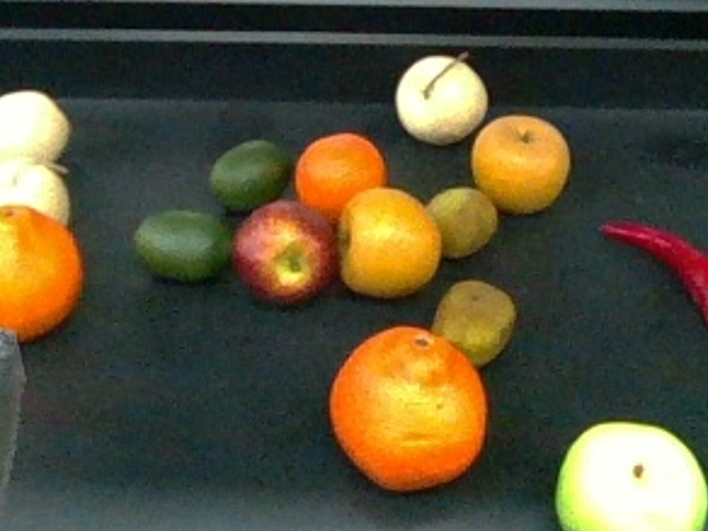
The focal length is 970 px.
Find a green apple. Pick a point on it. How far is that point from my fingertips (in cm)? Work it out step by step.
Where the fingertips would meet: at (402, 369), depth ≈ 10.0 cm
Green apple: at (631, 498), depth ≈ 54.0 cm
Forward = object depth − fingertip depth = 54.0 − 10.0 = 44.0 cm
Right of the fingertips ≈ 16.3 cm
Down from the fingertips ≈ 17.2 cm
Total distance = √(forward² + right² + down²) = √(44.0² + 16.3² + 17.2²) = 50.0 cm
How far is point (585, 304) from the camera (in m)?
0.77
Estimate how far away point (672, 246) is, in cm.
81.5
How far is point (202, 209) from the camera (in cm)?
88.1
